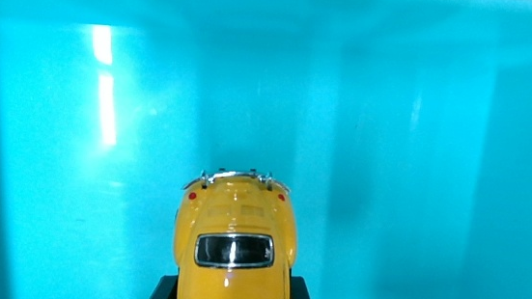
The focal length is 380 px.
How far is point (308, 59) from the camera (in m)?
0.208
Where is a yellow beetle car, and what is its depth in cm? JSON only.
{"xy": [235, 238], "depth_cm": 12.0}
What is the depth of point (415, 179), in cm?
23.8
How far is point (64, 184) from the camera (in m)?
0.201
